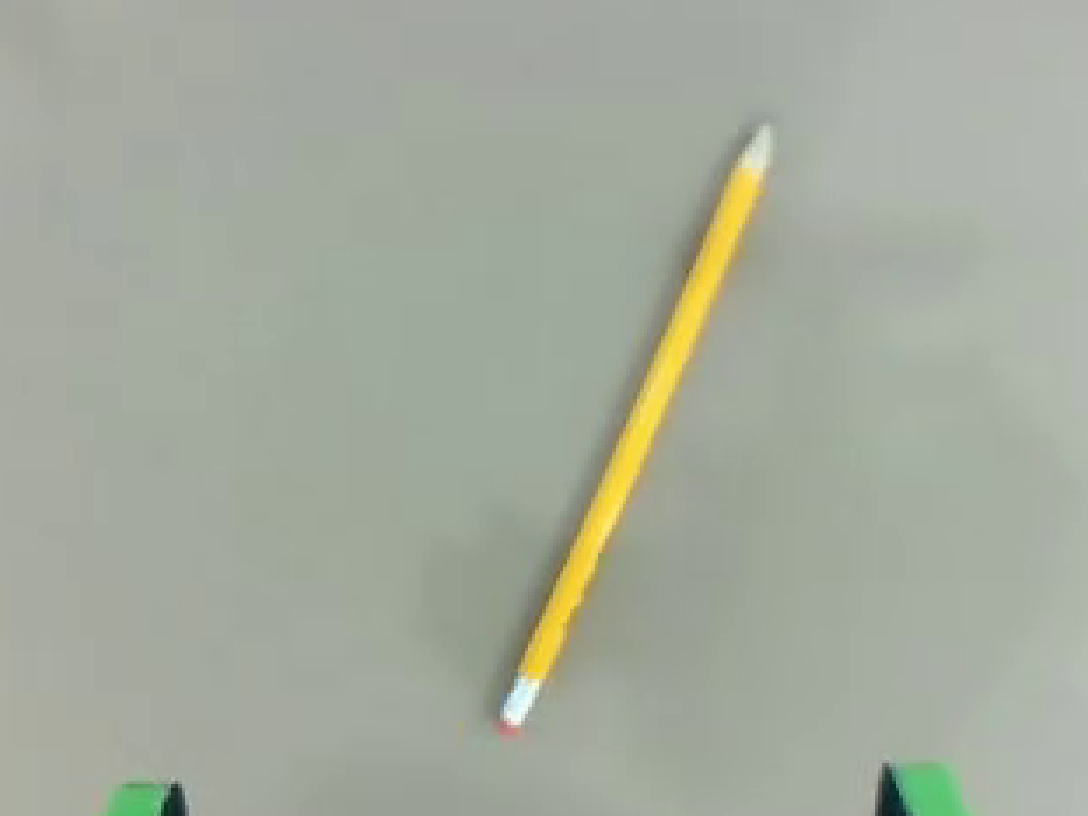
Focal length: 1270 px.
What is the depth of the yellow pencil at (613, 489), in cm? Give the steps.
Actual size: about 17.9 cm
Edge pixels: (510, 730), (768, 131)
Apparent size = sqrt((768 - 510)^2 + (730 - 131)^2) = 652 px
Depth = focal length * actual size / apparent size = 1270 * 17.9 / 652 = 34.9 cm
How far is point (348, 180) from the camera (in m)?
0.332
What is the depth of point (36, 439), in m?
0.340
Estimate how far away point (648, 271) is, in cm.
33.9
